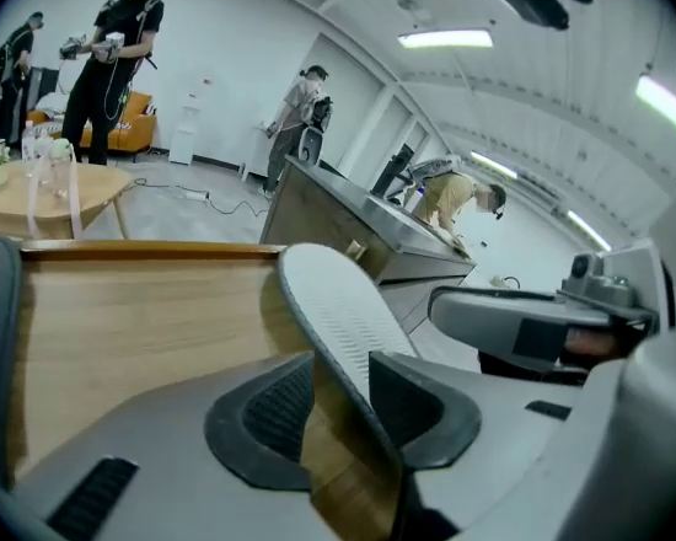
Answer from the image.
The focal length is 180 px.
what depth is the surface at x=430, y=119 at About 10.2 feet from the camera.
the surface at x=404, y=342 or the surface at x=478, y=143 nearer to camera the surface at x=404, y=342
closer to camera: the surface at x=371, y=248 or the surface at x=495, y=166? The surface at x=371, y=248 sits closer.
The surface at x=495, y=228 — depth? Somewhere near 11.6 feet.
